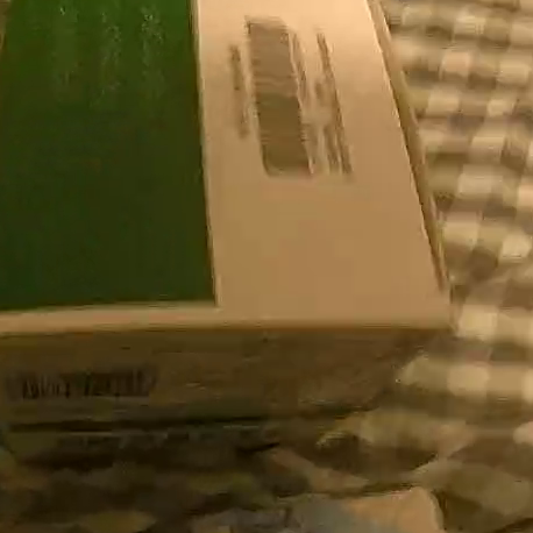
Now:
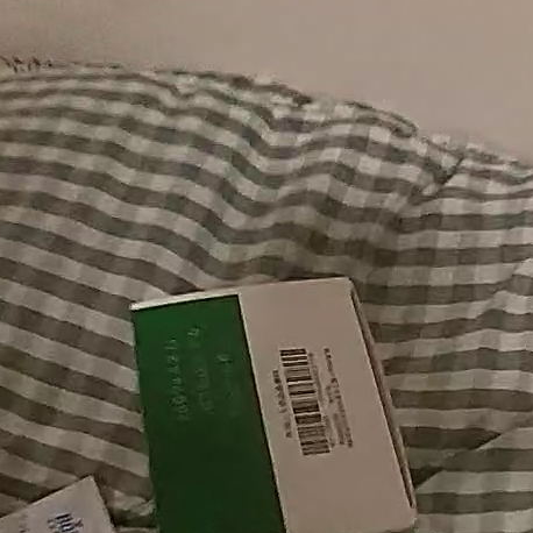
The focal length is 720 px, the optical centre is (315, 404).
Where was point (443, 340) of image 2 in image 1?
[452, 135]
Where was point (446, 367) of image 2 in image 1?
[453, 167]
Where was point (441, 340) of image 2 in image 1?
[449, 135]
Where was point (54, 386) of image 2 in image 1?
out of view
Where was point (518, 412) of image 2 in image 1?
out of view
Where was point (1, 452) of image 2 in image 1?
out of view
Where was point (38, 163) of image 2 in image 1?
out of view
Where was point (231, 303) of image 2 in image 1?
out of view
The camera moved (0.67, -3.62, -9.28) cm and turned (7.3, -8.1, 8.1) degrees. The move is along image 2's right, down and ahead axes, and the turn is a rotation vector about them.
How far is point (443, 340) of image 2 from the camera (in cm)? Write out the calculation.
Match in image 1: (452, 135)
Lens distortion: too large to triangulate
Depth by eye ≈ 30.1 cm
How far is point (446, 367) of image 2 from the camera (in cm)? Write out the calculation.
Match in image 1: (453, 167)
Lens distortion: too large to triangulate
Depth by eye ≈ 29.6 cm
